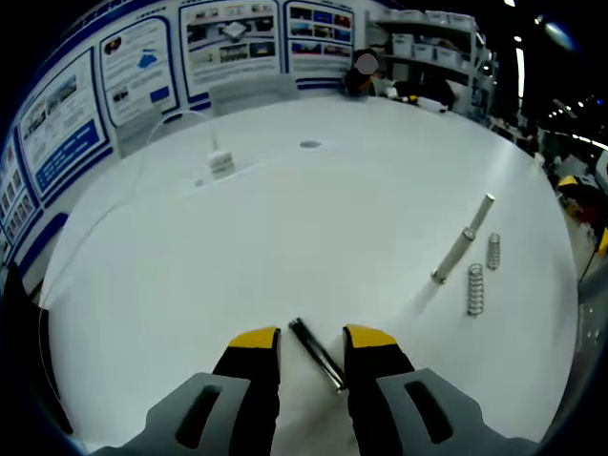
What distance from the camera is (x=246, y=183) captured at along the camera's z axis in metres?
0.272

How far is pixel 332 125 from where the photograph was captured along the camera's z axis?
18.55 inches

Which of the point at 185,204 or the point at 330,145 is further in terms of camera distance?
the point at 330,145

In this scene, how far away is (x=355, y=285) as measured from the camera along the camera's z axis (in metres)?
0.154

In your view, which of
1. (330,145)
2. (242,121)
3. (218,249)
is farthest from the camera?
(242,121)

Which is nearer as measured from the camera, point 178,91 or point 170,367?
point 170,367

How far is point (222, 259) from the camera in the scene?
178mm

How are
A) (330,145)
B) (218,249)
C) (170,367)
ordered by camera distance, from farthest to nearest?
(330,145)
(218,249)
(170,367)

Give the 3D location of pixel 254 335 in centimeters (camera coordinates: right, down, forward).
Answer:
(-2.6, 5.4, 9.1)

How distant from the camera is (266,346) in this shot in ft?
0.269

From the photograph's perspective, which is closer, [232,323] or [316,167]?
[232,323]

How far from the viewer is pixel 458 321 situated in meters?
0.118

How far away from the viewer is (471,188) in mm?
259

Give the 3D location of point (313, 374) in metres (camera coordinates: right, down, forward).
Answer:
(0.006, 0.095, 0.106)

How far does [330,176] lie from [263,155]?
5.52 inches

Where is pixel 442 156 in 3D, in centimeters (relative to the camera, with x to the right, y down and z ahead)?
(29.9, -15.7, 34.7)

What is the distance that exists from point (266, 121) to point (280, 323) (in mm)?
556

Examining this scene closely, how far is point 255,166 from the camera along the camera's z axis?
12.21 inches

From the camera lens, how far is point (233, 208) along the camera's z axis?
0.764 ft

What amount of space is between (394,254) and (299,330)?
11.1cm

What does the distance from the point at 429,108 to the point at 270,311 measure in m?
1.276

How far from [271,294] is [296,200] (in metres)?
0.120

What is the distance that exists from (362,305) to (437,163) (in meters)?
0.336
